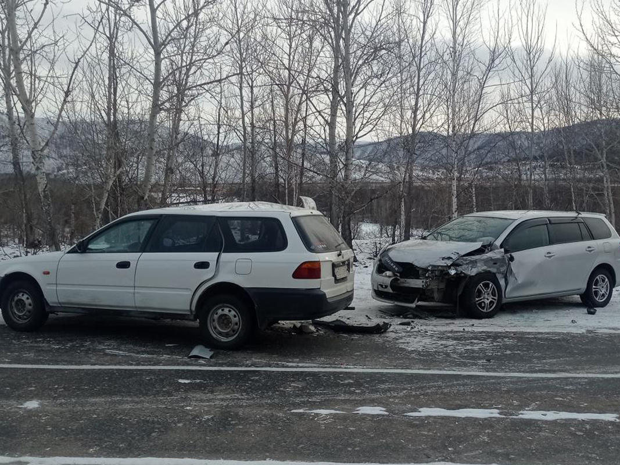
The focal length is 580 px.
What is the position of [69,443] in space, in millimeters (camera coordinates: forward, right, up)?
(4232, -1739, -1523)

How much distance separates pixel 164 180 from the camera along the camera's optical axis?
590 inches

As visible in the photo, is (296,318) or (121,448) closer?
(121,448)

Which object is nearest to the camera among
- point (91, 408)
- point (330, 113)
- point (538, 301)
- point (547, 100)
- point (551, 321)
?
point (91, 408)

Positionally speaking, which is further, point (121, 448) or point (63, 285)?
point (63, 285)

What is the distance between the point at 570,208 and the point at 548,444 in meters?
31.3

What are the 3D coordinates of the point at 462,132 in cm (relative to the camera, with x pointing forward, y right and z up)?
(2202, 582, 382)

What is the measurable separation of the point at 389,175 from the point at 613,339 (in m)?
12.9

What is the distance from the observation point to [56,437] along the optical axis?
432 centimetres

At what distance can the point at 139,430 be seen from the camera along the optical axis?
447 centimetres

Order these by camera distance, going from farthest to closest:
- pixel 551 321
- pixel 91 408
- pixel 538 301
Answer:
pixel 538 301 > pixel 551 321 > pixel 91 408

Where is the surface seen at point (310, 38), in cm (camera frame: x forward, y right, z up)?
(1825, 0, 611)

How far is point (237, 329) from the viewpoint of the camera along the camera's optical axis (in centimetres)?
683

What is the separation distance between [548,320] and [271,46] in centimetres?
1111

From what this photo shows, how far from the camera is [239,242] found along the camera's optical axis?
22.6ft

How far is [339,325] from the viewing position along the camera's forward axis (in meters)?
8.01

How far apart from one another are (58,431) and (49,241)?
448 inches

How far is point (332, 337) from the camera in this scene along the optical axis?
7707mm

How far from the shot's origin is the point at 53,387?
218 inches

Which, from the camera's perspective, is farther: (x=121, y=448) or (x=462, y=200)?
(x=462, y=200)

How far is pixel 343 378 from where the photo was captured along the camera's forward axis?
19.2 feet

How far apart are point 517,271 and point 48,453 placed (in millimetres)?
7161

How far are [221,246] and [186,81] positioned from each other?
8441 mm
